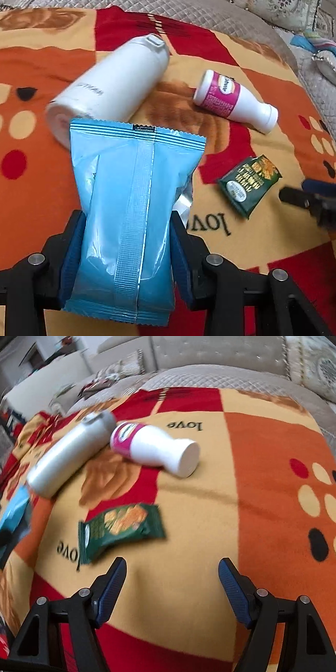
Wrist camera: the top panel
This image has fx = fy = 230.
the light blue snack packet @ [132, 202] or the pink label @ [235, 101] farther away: The pink label
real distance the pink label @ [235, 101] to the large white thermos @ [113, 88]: 14.6 cm
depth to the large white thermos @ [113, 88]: 17.7 cm
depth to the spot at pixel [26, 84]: 22.5 cm
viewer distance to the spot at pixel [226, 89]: 24.8 cm
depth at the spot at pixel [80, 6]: 71.5 cm
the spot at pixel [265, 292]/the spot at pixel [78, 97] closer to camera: The spot at pixel [265, 292]
